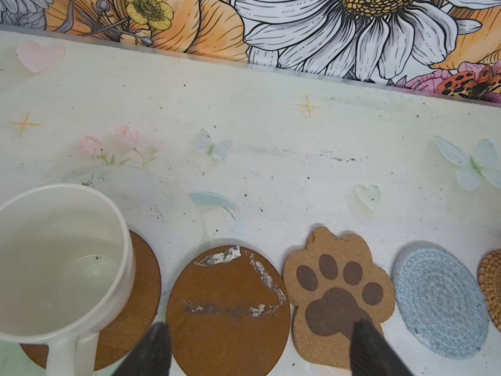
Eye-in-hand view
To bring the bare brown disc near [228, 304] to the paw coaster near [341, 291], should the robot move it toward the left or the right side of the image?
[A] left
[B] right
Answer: [B] right
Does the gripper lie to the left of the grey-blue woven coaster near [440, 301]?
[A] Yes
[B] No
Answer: [A] Yes
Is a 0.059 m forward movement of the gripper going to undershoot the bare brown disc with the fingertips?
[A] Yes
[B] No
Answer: [A] Yes
